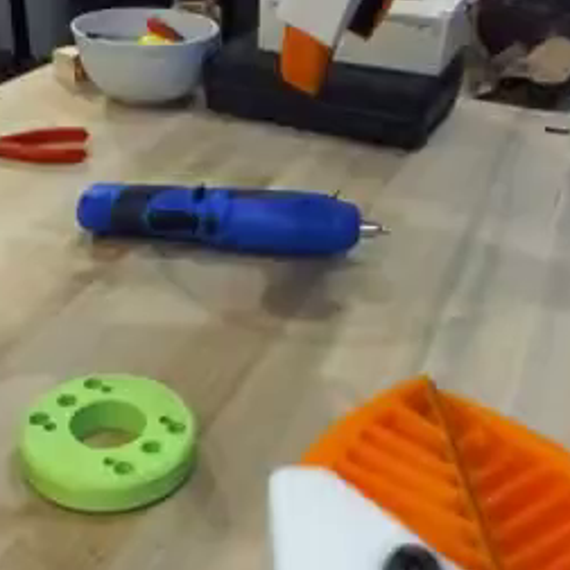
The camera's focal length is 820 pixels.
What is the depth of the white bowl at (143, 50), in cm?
82.7
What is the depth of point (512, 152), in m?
0.80
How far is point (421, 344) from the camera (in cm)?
51.5
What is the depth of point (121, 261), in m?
0.59
